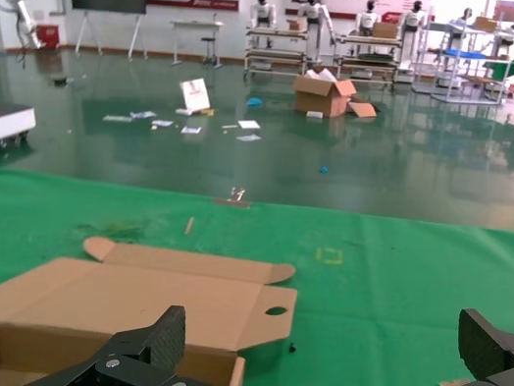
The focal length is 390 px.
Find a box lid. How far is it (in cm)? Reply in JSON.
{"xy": [234, 312], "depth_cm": 43.0}
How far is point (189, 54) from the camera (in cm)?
743.0
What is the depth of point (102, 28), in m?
7.242
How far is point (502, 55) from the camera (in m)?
6.257
